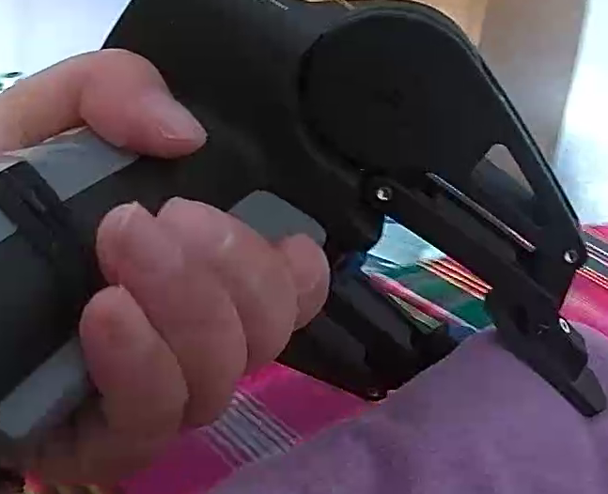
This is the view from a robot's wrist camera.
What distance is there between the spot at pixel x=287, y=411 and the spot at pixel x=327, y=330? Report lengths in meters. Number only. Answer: 0.039
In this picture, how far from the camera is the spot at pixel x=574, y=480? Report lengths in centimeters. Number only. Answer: 14.0
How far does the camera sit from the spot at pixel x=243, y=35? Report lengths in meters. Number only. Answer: 0.128
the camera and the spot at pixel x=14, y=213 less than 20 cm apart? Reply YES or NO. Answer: YES
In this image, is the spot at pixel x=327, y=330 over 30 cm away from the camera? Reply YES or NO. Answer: NO
